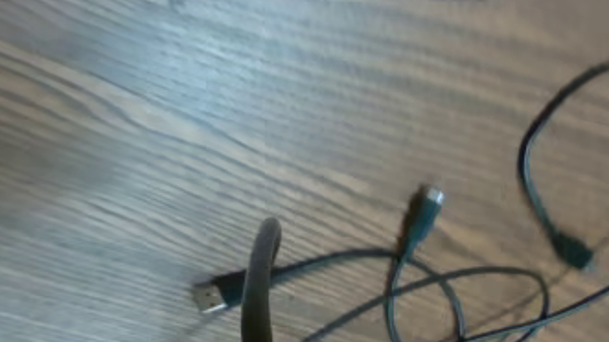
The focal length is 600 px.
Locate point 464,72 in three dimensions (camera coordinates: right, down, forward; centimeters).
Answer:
(8.8, -5.4, 34.1)

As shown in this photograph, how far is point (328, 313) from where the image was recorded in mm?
341

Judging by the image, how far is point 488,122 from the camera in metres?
0.355

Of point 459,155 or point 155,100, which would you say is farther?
point 459,155

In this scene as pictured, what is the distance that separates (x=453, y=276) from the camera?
1.214 ft

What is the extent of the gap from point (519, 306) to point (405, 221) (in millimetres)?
114

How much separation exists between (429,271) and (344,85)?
12.7cm

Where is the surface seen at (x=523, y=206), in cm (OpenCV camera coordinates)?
(13.5, 2.3, 37.9)

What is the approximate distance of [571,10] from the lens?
1.180 ft

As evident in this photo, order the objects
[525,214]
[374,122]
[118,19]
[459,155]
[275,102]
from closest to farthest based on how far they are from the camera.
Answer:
1. [118,19]
2. [275,102]
3. [374,122]
4. [459,155]
5. [525,214]

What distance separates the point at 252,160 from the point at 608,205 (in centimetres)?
25.0

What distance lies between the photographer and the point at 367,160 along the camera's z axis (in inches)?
12.98

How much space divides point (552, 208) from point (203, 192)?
8.95 inches

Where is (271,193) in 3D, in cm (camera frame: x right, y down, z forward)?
(-1.8, 1.2, 31.2)

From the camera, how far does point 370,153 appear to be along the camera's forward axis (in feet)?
1.081

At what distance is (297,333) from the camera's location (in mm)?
337

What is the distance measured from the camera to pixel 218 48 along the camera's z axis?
286 millimetres

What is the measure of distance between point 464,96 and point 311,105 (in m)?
0.093

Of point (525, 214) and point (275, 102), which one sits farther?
point (525, 214)

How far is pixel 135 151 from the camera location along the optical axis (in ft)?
0.922

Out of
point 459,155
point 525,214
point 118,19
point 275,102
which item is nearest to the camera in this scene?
point 118,19

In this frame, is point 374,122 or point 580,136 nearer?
point 374,122

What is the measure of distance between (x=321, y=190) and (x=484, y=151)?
0.344 feet
